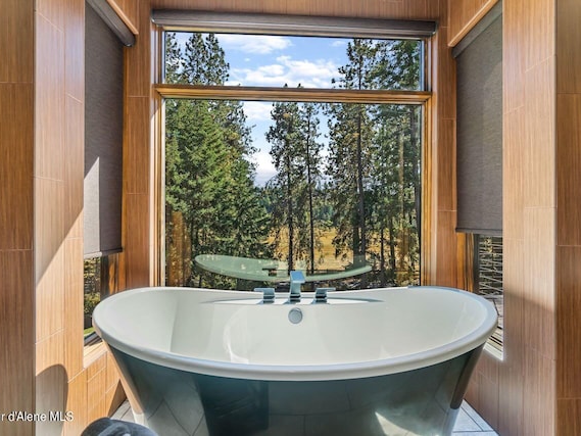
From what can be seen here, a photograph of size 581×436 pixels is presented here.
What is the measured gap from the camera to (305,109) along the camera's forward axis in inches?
102

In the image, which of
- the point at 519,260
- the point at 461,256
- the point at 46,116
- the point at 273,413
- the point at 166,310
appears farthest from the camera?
the point at 461,256

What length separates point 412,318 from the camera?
215 centimetres

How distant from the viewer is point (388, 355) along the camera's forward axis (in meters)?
2.15

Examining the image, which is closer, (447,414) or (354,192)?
(447,414)

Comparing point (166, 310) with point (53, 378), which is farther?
point (166, 310)

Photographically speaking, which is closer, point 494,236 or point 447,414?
point 447,414

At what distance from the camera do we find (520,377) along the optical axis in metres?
1.75

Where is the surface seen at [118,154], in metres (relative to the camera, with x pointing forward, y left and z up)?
(2.40, 1.05, 0.39)

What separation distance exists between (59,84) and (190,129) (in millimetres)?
1028

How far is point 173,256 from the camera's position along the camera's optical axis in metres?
2.60

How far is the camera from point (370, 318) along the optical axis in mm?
2222

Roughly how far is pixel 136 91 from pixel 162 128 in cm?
27

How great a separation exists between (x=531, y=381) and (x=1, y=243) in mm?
2204

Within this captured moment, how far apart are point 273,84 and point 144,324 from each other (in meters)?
1.67

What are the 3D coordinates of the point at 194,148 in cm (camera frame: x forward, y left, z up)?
(259, 64, 46)

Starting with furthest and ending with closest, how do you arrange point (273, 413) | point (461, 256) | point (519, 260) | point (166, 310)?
1. point (461, 256)
2. point (166, 310)
3. point (519, 260)
4. point (273, 413)

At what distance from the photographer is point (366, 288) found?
8.65 ft

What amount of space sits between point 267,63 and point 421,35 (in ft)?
3.43

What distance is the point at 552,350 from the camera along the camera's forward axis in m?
1.55

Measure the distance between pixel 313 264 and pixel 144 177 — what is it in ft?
4.06

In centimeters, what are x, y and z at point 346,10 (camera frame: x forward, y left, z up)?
(252, -37, 135)

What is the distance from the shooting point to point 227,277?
8.54 ft
